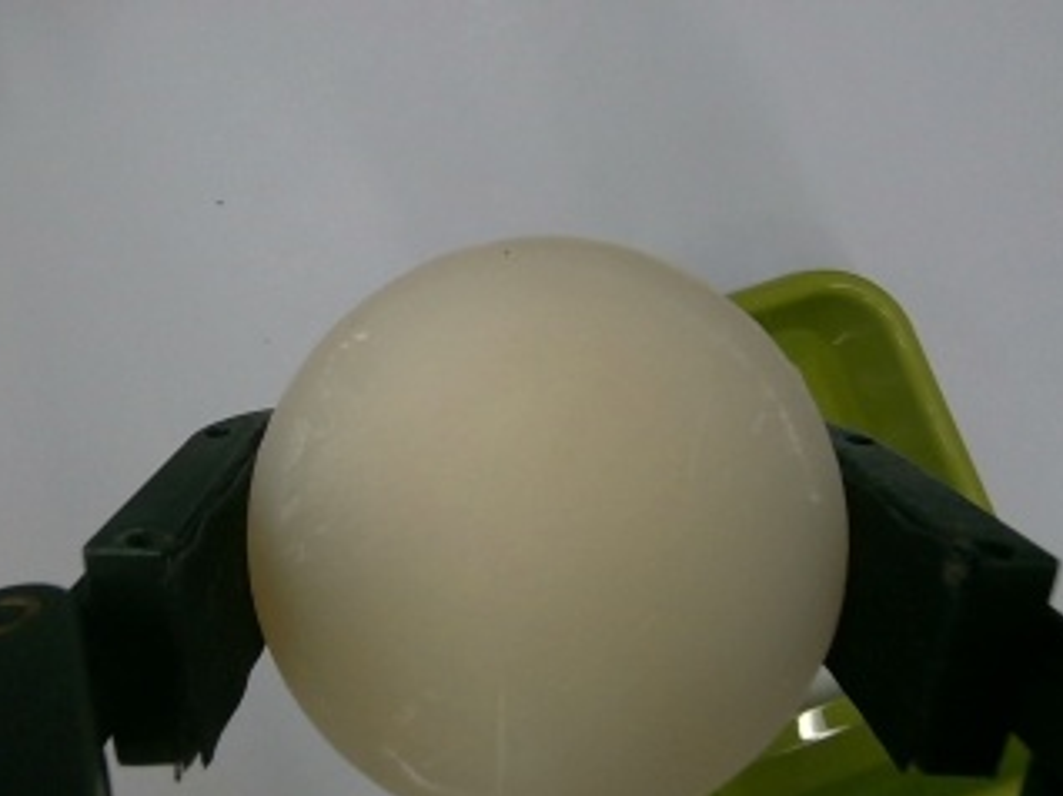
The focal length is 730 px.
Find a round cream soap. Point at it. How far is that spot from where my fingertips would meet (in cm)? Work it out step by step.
Where the fingertips would meet: pixel (510, 443), depth: about 11.2 cm
Round cream soap: pixel (549, 540), depth: about 6.8 cm
Ahead = object depth - fingertip depth = 6.8 - 11.2 = -4.4 cm
Right of the fingertips: about 0.0 cm
Down from the fingertips: about 0.6 cm
Straight-line distance = sqrt(ahead^2 + right^2 + down^2) = sqrt((-4.4)^2 + 0.0^2 + 0.6^2) = 4.4 cm
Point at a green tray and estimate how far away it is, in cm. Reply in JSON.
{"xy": [837, 322], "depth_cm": 18.5}
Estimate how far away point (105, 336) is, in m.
0.210
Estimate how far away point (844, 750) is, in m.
0.176
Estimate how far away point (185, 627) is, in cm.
6.6
